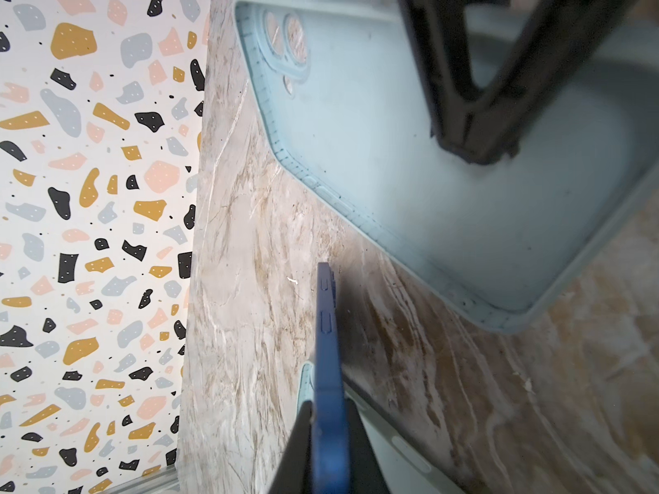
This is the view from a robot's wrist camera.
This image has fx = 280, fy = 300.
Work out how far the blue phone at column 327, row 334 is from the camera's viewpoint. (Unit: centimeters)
Roughly 9.7 cm.

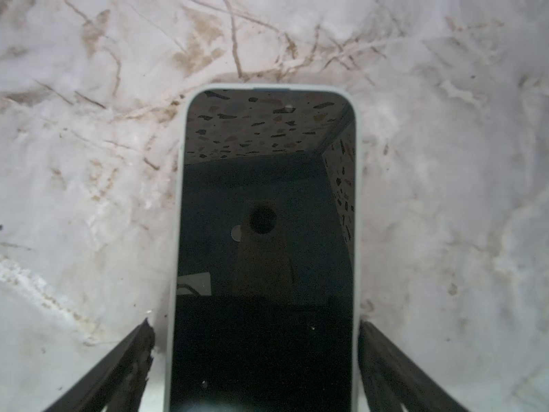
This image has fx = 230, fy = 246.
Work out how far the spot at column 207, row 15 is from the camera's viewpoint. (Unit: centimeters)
Roughly 10.7 cm.

